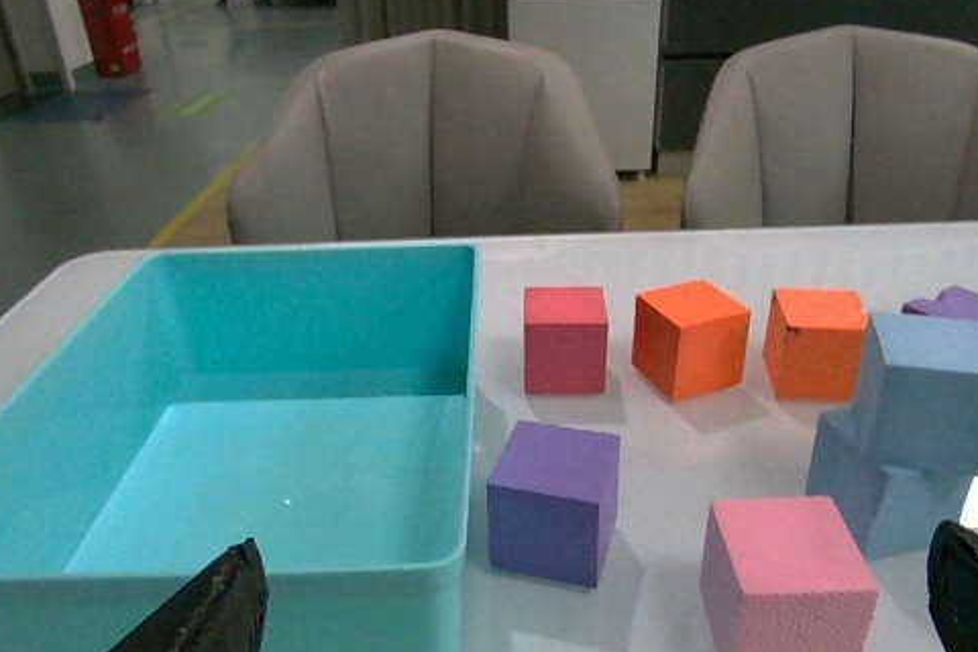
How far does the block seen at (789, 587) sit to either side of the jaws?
Right: 11.4 centimeters
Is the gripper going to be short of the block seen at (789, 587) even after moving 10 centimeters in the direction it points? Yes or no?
Yes
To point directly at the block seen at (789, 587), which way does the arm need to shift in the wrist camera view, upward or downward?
Down
